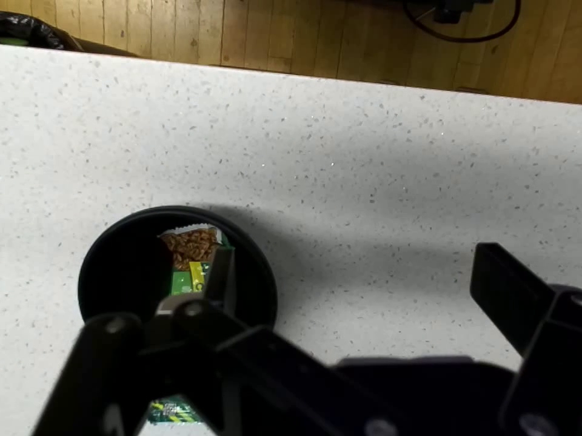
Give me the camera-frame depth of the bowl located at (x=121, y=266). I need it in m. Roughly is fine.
Close to 0.30 metres.
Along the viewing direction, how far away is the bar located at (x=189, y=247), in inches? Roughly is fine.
It's 12 inches away.
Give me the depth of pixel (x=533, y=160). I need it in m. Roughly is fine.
0.31 metres, roughly.
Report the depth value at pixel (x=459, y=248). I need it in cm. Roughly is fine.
33 centimetres, roughly.
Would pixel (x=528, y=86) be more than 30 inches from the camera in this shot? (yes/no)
yes
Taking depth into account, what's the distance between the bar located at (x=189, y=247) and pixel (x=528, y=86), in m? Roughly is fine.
Around 0.99 metres, point to point.
